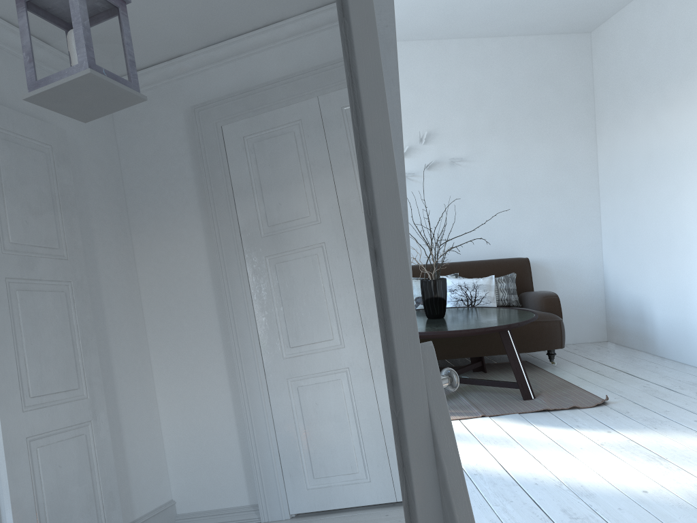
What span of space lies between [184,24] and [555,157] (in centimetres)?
538

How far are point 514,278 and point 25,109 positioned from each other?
4.92 meters

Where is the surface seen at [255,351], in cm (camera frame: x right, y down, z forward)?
(-9, 7, 56)

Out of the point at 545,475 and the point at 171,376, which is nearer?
the point at 171,376

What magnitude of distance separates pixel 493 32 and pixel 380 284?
17.1ft

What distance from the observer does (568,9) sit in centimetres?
487

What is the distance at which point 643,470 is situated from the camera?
8.34ft

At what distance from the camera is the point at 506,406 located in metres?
3.62

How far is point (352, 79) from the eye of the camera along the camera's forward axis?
26.5 inches

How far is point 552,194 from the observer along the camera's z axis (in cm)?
548

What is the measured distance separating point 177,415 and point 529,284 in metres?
5.01

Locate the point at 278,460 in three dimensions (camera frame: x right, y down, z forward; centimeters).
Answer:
(-7, 17, 56)

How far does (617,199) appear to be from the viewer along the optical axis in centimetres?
522

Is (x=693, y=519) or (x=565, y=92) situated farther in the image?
(x=565, y=92)

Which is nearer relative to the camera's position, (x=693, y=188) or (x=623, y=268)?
(x=693, y=188)

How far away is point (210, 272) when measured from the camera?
1.77 feet

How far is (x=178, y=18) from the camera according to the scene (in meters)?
0.55

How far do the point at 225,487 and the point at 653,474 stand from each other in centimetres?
247

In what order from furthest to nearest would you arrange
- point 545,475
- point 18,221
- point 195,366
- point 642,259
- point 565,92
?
1. point 565,92
2. point 642,259
3. point 545,475
4. point 195,366
5. point 18,221

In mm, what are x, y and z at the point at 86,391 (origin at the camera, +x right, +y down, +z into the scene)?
(-201, 91, 463)

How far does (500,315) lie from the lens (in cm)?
403

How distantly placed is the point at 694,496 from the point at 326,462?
222cm

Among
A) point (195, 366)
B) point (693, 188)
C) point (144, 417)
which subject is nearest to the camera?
point (144, 417)
